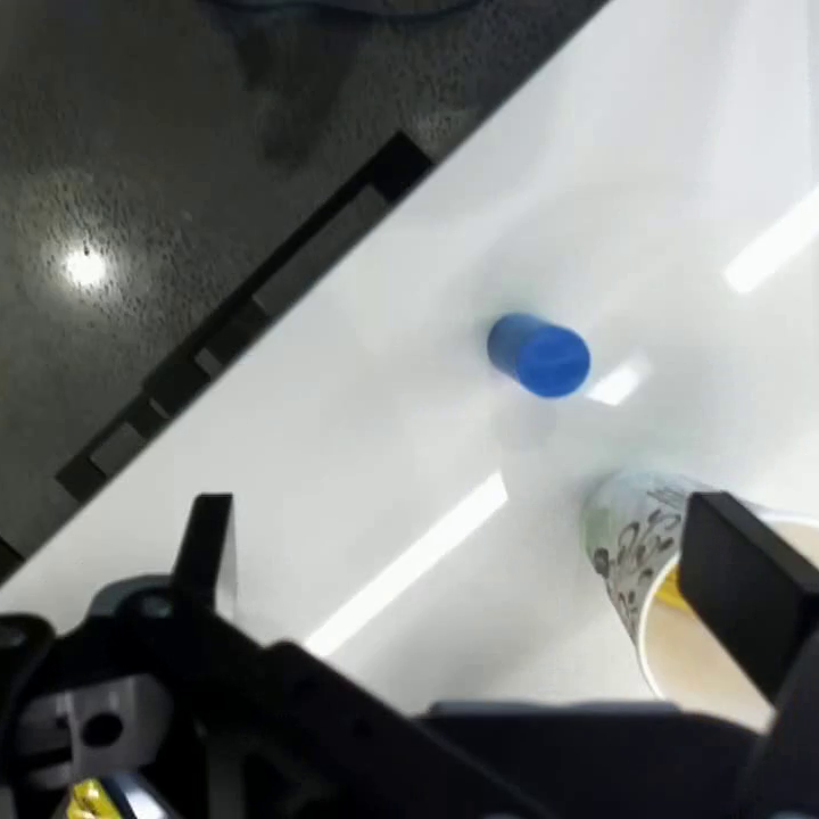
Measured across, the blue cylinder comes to 2.8 centimetres.
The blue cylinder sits 33.0 centimetres from the camera.
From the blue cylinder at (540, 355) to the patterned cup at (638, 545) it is 8.3 centimetres.
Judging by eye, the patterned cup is 32.3 centimetres from the camera.
